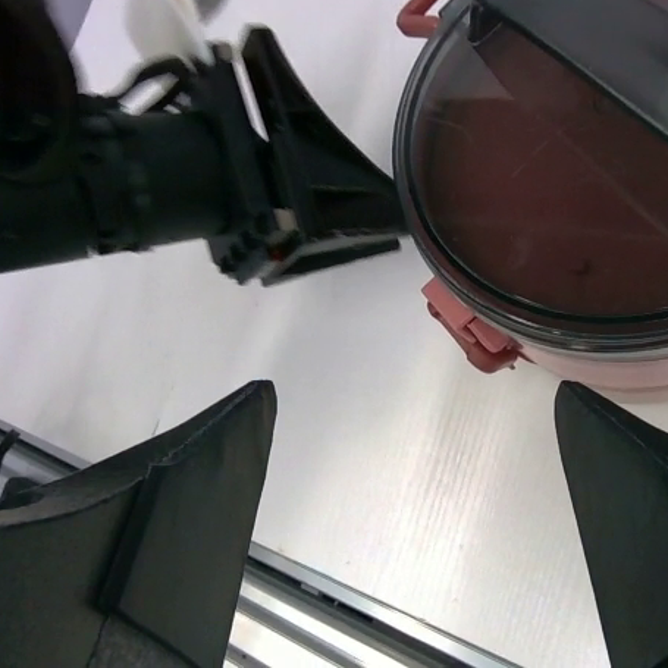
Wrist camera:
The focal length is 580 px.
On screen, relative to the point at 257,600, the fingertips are higher.
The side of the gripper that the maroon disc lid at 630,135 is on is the right.
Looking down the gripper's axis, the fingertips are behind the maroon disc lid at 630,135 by 6.1 cm.
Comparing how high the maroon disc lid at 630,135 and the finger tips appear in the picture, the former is higher.
